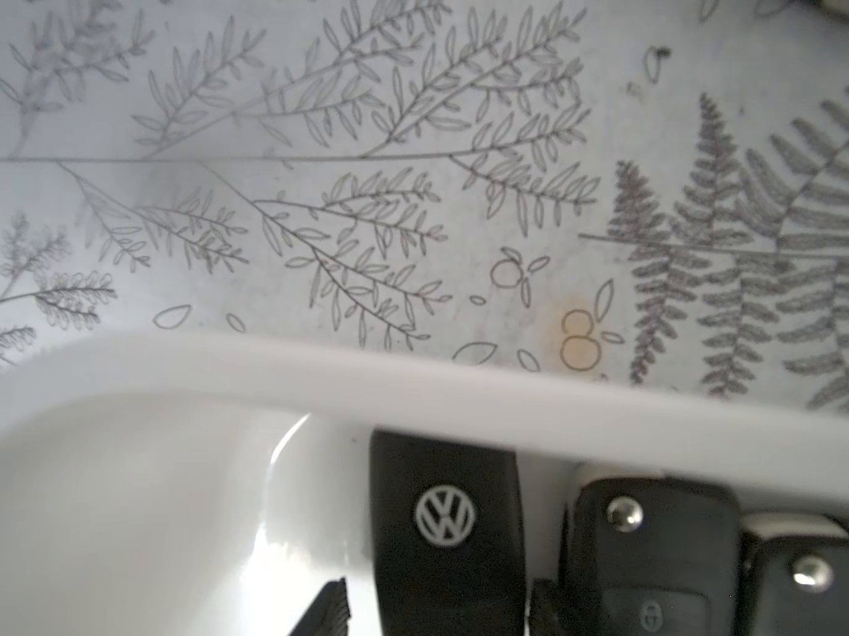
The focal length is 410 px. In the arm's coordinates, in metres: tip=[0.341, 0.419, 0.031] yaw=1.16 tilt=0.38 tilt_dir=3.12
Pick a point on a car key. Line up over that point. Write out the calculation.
Car key: pixel (448, 560)
Spot straight below the gripper: (440, 604)
Error right in the image ≈ 0.002 m
Error up in the image ≈ 0.013 m
Image right, in the arm's axes = (cos(yaw), sin(yaw)) = (cos(1.16), sin(1.16)) = (0.399, 0.917)
Image up, in the arm's axes = (-sin(yaw), cos(yaw)) = (-0.917, 0.399)
Move = error right × image right + error up × image up = 0.002 × (0.399, 0.917) + 0.013 × (-0.917, 0.399) = (-0.011, 0.007) m
Target = tip + move = (0.341, 0.419) + (-0.011, 0.007) = (0.330, 0.426) m
Length of the move = √((-0.011)² + 0.007²) = 0.013 m
Lined up before moving (within 0.02 m)? 0.013 < 0.02, so yes
